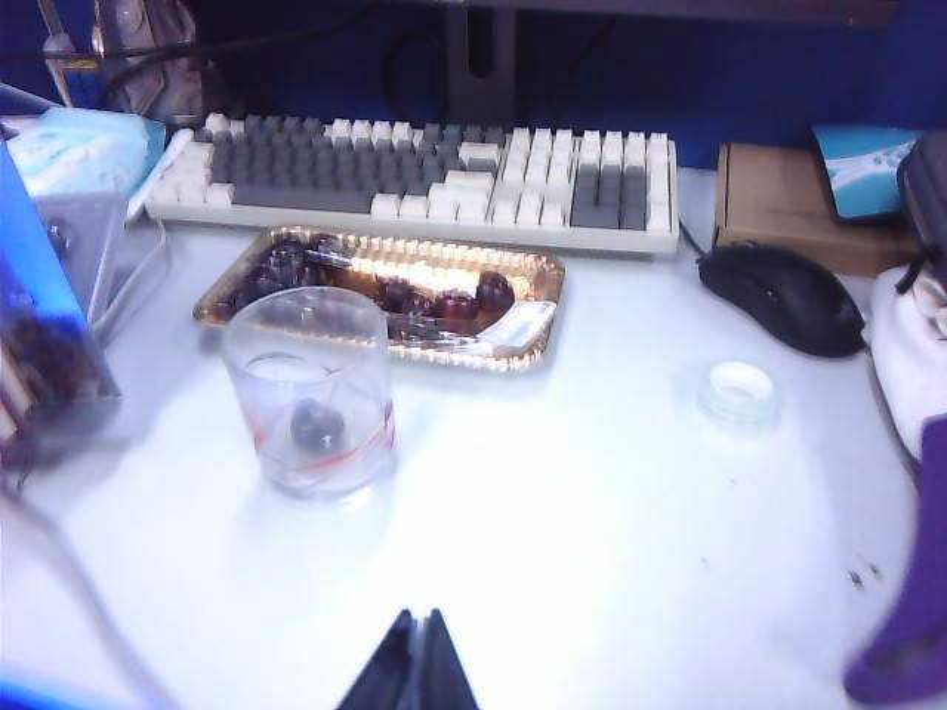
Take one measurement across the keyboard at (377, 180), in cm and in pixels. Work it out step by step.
Real size: about 43.6 cm
Opposite edges: (164, 171), (674, 194)
Size in the image = sqrt((674 - 164)^2 + (194 - 171)^2) = 511 px
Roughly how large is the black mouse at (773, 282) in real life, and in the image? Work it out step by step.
Real size: about 11.6 cm
Opposite edges: (723, 247), (863, 347)
Size in the image = sqrt((863 - 723)^2 + (347 - 247)^2) = 172 px
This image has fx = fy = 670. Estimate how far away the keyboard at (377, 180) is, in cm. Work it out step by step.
Depth = focal length * real size / size in the image = 670 * 43.6 / 511 = 57.2 cm
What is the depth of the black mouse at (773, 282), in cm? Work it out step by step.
Depth = focal length * real size / size in the image = 670 * 11.6 / 172 = 45.2 cm
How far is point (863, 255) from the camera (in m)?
0.510
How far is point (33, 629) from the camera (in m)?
0.302
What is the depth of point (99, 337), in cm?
46.8
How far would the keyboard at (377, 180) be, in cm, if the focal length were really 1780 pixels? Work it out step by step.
Depth = focal length * real size / size in the image = 1780 * 43.6 / 511 = 151.9 cm
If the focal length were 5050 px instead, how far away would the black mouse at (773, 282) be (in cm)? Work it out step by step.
Depth = focal length * real size / size in the image = 5050 * 11.6 / 172 = 340.6 cm
